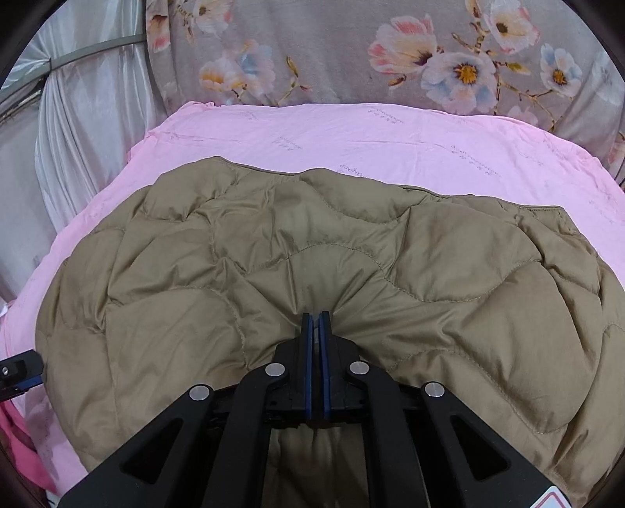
the pink sheet at x=391, y=137 minus the jacket at x=313, y=242 depth (metres): 0.244
shallower of the point at x=270, y=84 and the point at x=326, y=166: point at x=326, y=166
depth offset the point at x=298, y=115 relative to the point at x=354, y=285 (metres): 0.403
